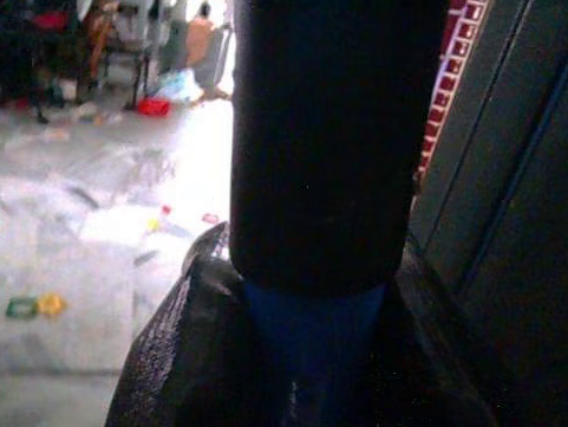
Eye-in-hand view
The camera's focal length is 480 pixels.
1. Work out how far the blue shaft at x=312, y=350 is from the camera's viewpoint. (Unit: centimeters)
The blue shaft at x=312, y=350 is at a depth of 6.8 centimeters.
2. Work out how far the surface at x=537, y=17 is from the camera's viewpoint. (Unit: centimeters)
The surface at x=537, y=17 is at a depth of 51.1 centimeters.
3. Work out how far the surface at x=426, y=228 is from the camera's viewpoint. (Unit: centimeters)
The surface at x=426, y=228 is at a depth of 62.2 centimeters.
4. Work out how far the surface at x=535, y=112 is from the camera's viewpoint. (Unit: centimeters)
The surface at x=535, y=112 is at a depth of 55.4 centimeters.
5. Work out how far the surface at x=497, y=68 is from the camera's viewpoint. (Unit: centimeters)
The surface at x=497, y=68 is at a depth of 54.0 centimeters.
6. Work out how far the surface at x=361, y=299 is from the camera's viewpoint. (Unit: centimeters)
The surface at x=361, y=299 is at a depth of 6.7 centimeters.
